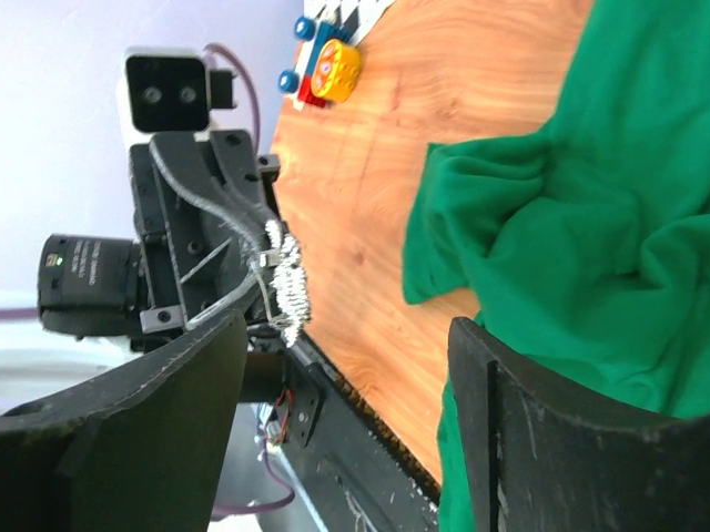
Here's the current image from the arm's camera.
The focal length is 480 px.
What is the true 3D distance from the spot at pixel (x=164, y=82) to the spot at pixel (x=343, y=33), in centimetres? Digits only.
37.1
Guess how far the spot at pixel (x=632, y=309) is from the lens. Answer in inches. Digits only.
8.2
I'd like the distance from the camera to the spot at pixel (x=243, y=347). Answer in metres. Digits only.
0.147
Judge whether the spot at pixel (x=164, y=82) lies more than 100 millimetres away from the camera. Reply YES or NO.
YES
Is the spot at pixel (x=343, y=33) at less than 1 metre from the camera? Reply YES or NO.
YES
